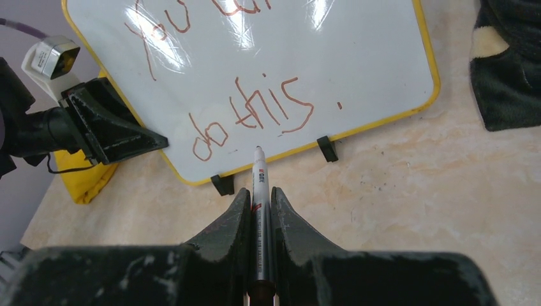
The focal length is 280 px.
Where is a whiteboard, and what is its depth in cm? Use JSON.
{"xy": [241, 74], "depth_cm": 30.8}
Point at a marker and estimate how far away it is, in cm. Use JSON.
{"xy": [261, 283], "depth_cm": 8.9}
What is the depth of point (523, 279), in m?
0.221
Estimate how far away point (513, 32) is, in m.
0.273
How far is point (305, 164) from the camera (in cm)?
35.7
